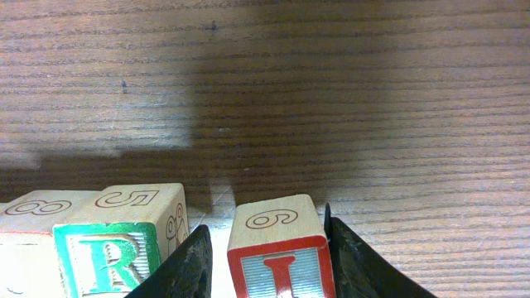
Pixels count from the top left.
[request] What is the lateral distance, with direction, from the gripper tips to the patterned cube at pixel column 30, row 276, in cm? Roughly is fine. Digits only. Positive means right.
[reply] -7
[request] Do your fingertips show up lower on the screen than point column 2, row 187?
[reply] yes
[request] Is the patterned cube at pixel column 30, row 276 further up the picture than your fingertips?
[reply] no
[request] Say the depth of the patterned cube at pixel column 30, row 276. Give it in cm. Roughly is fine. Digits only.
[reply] 8
